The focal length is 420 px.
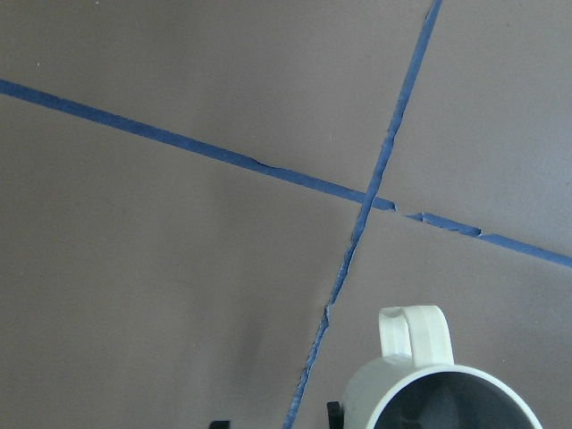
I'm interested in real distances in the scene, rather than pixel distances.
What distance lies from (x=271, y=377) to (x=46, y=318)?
7.92 inches

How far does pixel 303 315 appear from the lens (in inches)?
15.16

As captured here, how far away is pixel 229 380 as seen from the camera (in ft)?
1.26

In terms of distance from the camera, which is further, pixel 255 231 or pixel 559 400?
pixel 559 400

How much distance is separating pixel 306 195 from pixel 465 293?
19.7 cm

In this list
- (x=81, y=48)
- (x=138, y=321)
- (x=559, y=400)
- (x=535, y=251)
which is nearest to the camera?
(x=81, y=48)

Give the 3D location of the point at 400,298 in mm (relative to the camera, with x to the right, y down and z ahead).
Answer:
(111, 80, 404)

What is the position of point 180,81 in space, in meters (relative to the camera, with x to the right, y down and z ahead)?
(-0.082, -0.105, 0.322)

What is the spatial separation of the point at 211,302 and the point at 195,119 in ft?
0.51

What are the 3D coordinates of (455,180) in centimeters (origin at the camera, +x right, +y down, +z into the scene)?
(15.8, -3.4, 39.0)

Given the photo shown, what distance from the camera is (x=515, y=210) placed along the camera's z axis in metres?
0.41

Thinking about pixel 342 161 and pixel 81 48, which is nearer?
pixel 81 48

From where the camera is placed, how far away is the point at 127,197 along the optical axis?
1.088 feet

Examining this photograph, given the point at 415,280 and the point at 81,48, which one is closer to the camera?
the point at 81,48

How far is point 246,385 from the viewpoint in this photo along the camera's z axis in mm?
387

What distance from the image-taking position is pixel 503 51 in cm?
37.3

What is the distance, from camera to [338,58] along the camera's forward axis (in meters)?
0.34

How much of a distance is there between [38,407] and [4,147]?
0.22m

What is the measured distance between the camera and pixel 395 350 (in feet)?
0.71

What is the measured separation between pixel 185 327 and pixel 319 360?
0.13m

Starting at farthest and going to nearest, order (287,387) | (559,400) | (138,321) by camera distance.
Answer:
1. (559,400)
2. (287,387)
3. (138,321)

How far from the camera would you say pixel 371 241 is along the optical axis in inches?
15.14

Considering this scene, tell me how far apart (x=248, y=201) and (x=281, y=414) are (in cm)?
21.1
